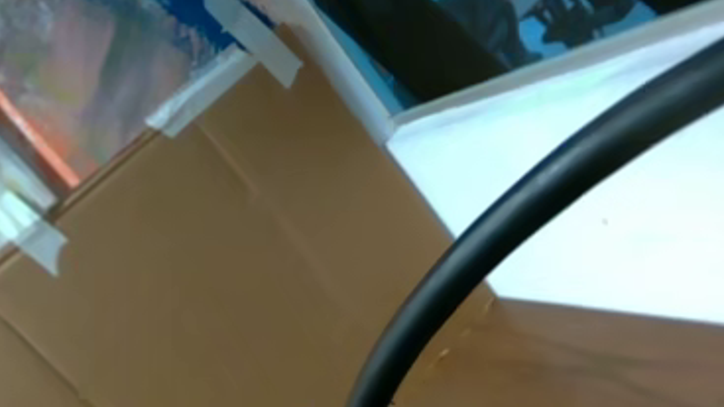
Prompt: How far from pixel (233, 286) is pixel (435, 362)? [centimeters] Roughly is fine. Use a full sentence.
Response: The direct distance between pixel (435, 362) and pixel (233, 286) works out to 39 cm.

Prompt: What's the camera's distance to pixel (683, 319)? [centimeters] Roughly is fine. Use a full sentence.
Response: The camera sees pixel (683, 319) at a depth of 83 cm.

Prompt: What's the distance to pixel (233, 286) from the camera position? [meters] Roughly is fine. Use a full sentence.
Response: The z-distance from the camera to pixel (233, 286) is 0.95 m.

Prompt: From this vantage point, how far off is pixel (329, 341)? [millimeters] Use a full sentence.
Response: The distance from the camera to pixel (329, 341) is 1016 mm.

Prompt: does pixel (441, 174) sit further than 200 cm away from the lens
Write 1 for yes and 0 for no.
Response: 0

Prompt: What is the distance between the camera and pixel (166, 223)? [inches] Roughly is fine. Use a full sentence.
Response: Measured from the camera, pixel (166, 223) is 36 in away.

